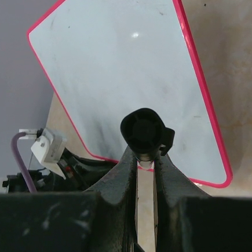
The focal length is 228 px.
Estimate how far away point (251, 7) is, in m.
0.302
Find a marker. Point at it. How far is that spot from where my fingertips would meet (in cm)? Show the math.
Where the fingertips would meet: at (148, 148), depth ~ 14.9 cm
Marker: at (141, 128), depth ~ 8.4 cm
Forward = object depth - fingertip depth = 8.4 - 14.9 = -6.5 cm
Right of the fingertips ~ -0.1 cm
Down from the fingertips ~ -1.6 cm
Total distance = sqrt(forward**2 + right**2 + down**2) = sqrt((-6.5)**2 + (-0.1)**2 + (-1.6)**2) = 6.7 cm
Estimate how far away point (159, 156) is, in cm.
11.8
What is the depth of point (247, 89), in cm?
29.4
